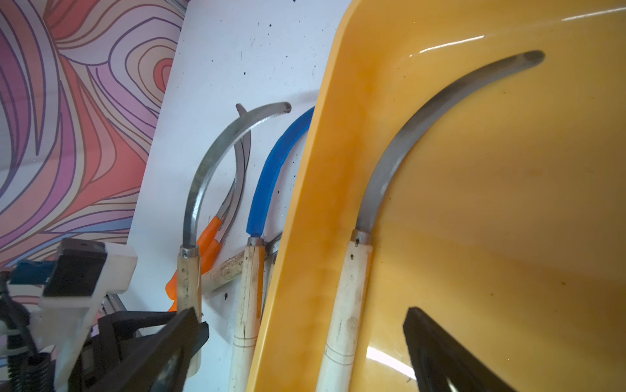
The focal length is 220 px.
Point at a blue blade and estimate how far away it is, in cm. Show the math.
Location: (296, 129)
Edge pixels: (248, 233), (299, 117)
Apparent span = sqrt((299 - 248)^2 + (233 - 117)^2) = 127 px
Real span ≈ 13.5 cm
Depth = focal length * real span / apparent span = 220 * 13.5 / 127 = 23.4 cm
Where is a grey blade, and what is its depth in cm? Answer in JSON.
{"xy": [509, 66], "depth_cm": 14.5}
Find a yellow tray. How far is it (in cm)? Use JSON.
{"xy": [499, 233], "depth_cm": 13.9}
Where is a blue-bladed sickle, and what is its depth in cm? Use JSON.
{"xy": [251, 290], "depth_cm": 21.5}
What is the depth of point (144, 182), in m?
0.525
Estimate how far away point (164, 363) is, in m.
0.074
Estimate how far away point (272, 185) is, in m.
0.246
